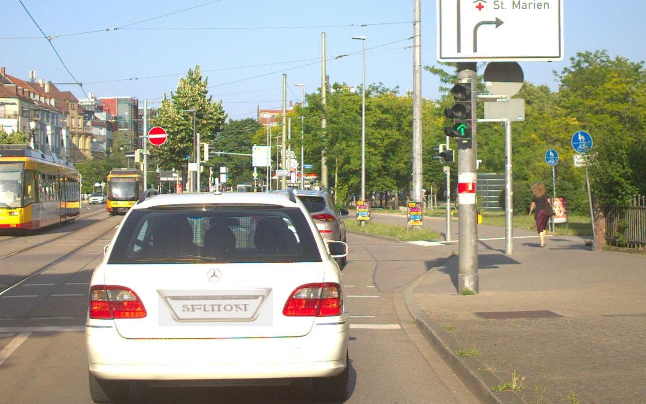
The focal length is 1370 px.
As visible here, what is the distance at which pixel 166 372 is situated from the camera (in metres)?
8.27

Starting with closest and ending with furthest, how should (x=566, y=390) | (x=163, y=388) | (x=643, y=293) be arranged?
(x=163, y=388) < (x=566, y=390) < (x=643, y=293)

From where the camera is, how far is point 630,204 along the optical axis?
99.5 ft

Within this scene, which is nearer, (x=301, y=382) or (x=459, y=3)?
(x=301, y=382)

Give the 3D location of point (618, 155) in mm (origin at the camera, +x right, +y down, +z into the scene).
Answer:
(6653, -1029, 30907)

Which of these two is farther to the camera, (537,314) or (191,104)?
(191,104)

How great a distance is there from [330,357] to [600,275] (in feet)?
49.7

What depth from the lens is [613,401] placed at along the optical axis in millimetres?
8977

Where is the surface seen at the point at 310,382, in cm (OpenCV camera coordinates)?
(-8, 109, 836)

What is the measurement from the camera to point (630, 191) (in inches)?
1193

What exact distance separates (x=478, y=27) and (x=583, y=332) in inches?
292

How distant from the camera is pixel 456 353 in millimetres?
12009

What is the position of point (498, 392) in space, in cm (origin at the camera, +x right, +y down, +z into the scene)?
(121, 131, 951)

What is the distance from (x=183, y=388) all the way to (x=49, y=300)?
1117 cm

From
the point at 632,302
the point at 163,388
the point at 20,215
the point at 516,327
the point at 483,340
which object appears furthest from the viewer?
the point at 20,215

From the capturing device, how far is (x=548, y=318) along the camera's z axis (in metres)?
15.7

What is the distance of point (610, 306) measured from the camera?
17232mm

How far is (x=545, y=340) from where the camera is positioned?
1244cm

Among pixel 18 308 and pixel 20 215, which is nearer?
pixel 18 308

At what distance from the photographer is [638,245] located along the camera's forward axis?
1185 inches

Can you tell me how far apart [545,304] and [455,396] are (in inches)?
305

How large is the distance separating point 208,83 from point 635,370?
4808 cm

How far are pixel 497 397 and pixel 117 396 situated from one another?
2583mm
